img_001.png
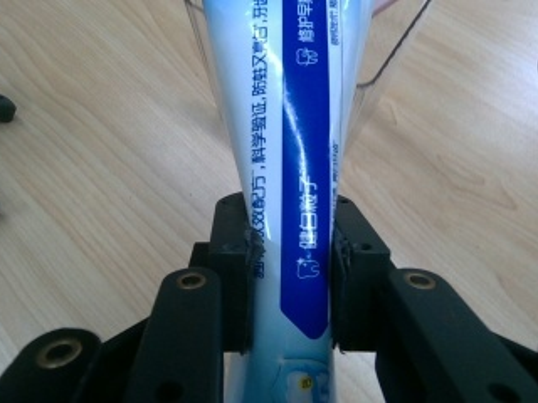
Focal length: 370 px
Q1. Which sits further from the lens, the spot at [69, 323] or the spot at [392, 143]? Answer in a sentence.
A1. It's the spot at [392, 143].

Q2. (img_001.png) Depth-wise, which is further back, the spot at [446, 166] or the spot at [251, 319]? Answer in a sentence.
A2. It would be the spot at [446, 166].

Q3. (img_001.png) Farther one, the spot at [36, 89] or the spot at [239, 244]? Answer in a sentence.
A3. The spot at [36, 89] is deeper.

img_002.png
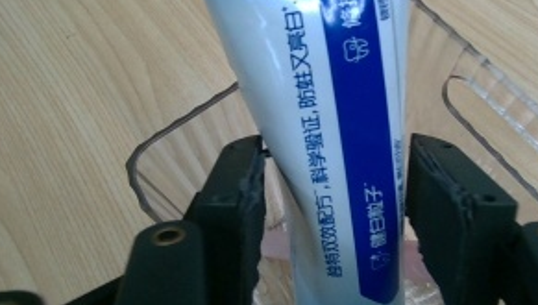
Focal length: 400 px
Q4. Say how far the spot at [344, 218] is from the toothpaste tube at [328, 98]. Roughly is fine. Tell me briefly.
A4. Somewhere around 2 cm.

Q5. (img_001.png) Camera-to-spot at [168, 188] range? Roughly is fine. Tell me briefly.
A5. Estimated at 26 cm.

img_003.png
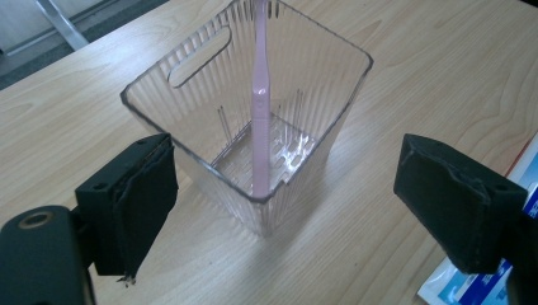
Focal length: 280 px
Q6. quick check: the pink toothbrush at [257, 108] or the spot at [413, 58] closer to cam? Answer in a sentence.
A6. The pink toothbrush at [257, 108] is nearer.

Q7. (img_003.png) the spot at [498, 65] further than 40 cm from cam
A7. no

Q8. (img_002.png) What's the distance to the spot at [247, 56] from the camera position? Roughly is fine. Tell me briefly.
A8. 7 cm, roughly.

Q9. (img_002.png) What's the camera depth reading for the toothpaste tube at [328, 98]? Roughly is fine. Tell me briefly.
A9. 7 cm, roughly.

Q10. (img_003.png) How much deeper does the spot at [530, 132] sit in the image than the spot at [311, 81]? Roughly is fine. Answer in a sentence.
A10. Depth difference is 5 cm.

